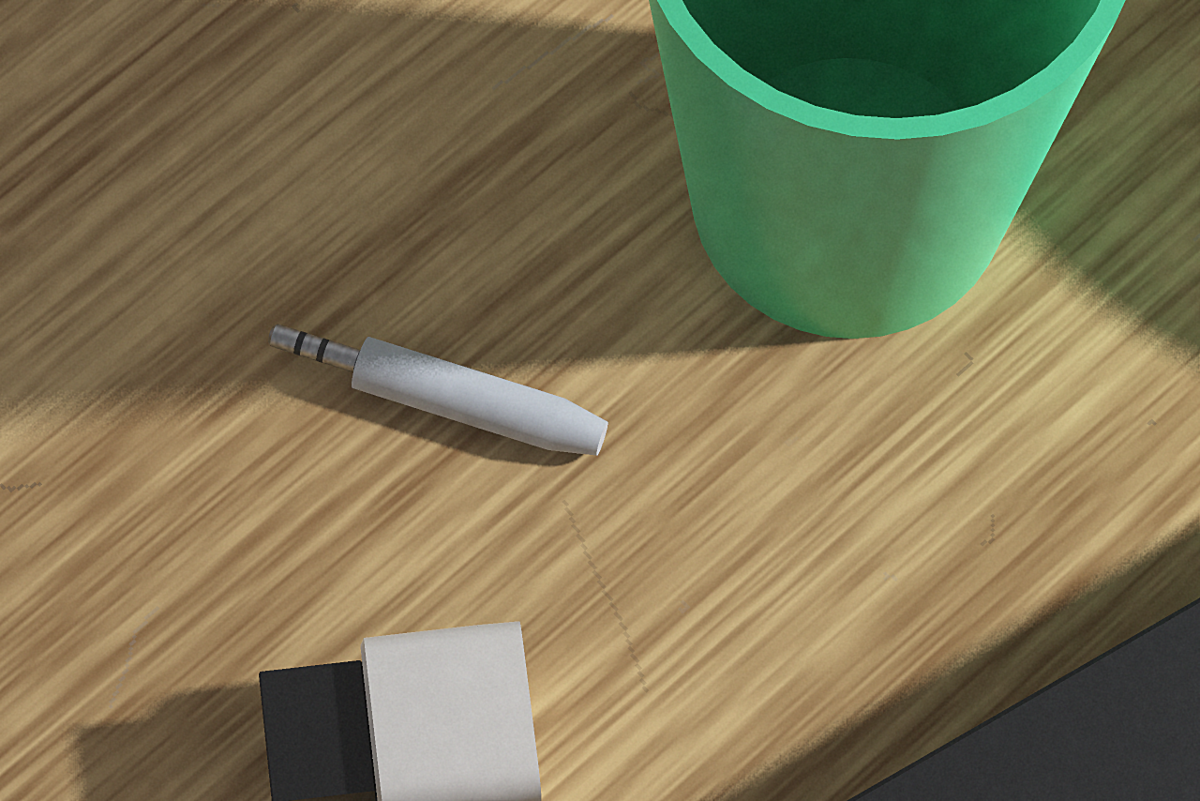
viewer distance to the spot at <446, 17> (inches):
28.6
distance from camera to the spot at <622, 372> (inches):
27.7
the plug at pixel <406, 721> to the spot at <857, 768> dist (inches):
2.6
distance between the spot at <396, 781> and the spot at <446, 17> (inches):
5.1
the plug at pixel <406, 721> depth estimate (inches):
26.1
the spot at <397, 664> distance from lens (inches):
26.2
est. distance the spot at <955, 623> to the spot at <397, 664> (inches):
3.3
